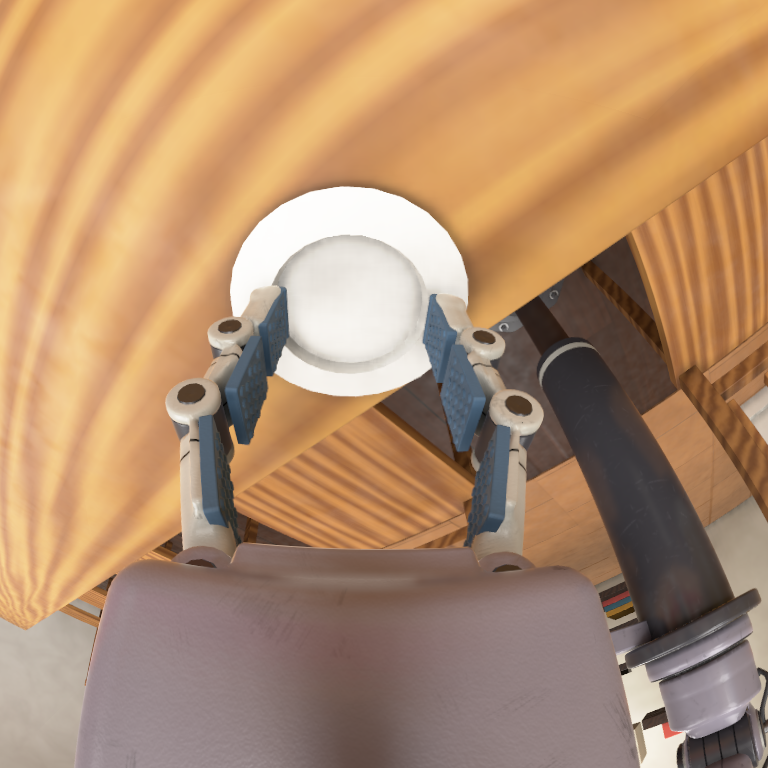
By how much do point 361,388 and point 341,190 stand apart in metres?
0.096

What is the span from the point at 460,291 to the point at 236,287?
0.095 m

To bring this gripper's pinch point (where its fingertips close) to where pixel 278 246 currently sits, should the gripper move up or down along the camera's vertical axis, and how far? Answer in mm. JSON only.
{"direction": "up", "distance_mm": 36}

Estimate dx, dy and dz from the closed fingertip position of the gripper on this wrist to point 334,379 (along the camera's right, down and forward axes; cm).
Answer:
(-1.4, 1.5, 4.8)

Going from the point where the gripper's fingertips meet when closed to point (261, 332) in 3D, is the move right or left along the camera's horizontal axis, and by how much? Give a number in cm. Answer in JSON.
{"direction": "left", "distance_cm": 3.0}

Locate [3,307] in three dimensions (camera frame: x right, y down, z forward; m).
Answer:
(-0.220, -0.044, 0.147)

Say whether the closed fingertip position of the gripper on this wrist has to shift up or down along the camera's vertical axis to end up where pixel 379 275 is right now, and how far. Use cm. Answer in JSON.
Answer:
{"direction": "up", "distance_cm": 2.8}

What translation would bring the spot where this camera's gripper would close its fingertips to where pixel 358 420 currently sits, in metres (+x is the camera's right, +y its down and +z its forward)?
(-0.031, 0.076, 0.484)

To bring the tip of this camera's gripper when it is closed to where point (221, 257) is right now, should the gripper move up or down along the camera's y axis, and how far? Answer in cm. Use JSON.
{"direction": "up", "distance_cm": 3.6}

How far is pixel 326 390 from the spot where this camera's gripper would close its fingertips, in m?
0.062

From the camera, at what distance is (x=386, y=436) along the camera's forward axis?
651 mm

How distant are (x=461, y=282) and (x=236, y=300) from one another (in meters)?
0.097

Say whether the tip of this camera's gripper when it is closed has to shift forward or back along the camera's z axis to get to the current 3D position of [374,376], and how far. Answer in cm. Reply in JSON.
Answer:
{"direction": "forward", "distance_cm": 4.8}

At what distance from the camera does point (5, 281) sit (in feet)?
0.450

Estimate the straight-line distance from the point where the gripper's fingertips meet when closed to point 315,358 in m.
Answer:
0.049

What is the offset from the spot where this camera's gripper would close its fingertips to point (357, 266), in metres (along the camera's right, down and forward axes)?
(-0.001, -0.031, 0.016)

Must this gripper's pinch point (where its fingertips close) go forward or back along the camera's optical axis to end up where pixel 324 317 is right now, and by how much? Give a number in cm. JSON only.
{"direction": "forward", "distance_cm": 3.1}

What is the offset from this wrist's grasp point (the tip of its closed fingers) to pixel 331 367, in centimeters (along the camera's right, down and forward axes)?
(-1.5, 0.9, 4.5)

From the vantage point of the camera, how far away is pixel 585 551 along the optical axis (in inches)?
88.14

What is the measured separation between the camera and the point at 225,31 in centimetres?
8.9
